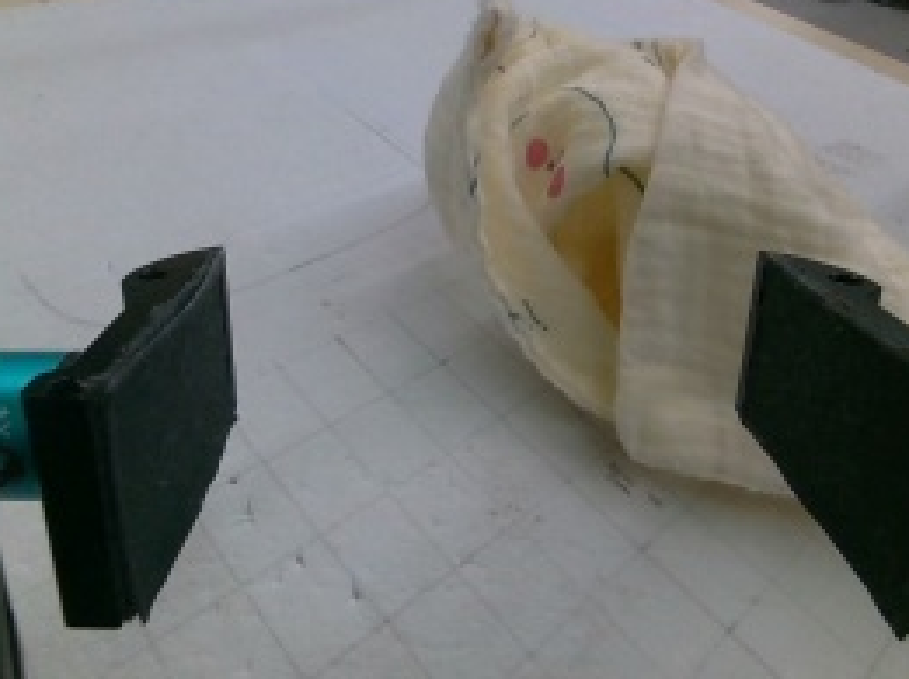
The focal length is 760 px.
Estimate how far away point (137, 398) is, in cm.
7.3
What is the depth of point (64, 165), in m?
0.264
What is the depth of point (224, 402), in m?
0.096
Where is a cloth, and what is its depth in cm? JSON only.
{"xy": [621, 182], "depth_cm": 18.0}
